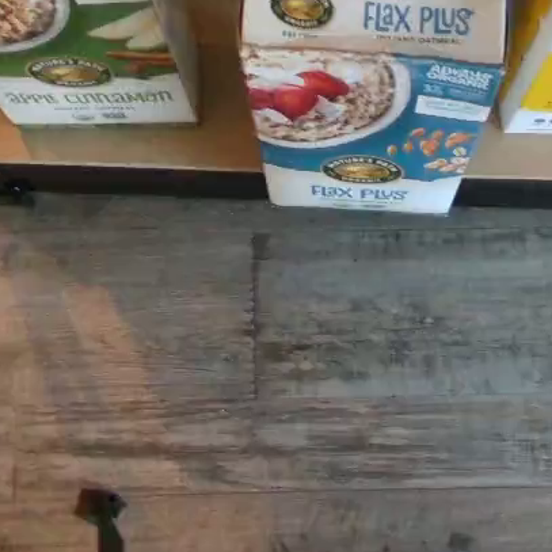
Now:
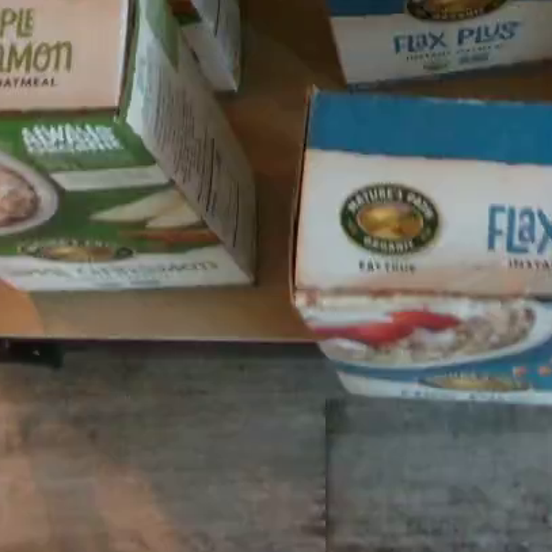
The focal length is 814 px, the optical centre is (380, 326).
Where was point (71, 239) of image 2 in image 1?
[68, 58]
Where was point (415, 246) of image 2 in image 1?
[318, 24]
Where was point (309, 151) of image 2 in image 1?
out of view
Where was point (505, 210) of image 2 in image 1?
[374, 5]
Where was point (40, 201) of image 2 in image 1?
[55, 14]
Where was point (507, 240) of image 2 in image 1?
[376, 23]
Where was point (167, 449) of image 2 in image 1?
[125, 271]
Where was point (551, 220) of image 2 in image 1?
[403, 12]
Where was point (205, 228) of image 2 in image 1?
[167, 53]
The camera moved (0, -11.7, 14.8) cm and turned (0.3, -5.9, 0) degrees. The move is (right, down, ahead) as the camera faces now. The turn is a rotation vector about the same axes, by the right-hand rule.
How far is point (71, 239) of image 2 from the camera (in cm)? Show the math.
Match in image 1: (68, 58)
Lens distortion: small
With the camera's turn undone = (68, 58) rotated by (-0.3, 5.9, 0) degrees = (161, 71)
Parallax in y = 71 − 239 = -168 px
Pixels from centre = 71 − 326 = -255 px
Depth = (focal length × move down − pixels from centre × move ahead) ÷ parallax = (814 × (-11.7) − (-255) × 14.8) ÷ (-168) = (-9523.8 − (-3774)) ÷ (-168) = -5749.8 ÷ (-168) = 34.2 cm
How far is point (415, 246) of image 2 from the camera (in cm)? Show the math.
Match in image 1: (318, 24)
Lens distortion: small
With the camera's turn undone = (318, 24) rotated by (-0.3, 5.9, 0) degrees = (402, 30)
Parallax in y = 30 − 246 = -216 px
Pixels from centre = 30 − 326 = -296 px
Depth = (focal length × move down − pixels from centre × move ahead) ÷ parallax = (814 × (-11.7) − (-296) × 14.8) ÷ (-216) = (-9523.8 − (-4380.8)) ÷ (-216) = -5143 ÷ (-216) = 23.8 cm
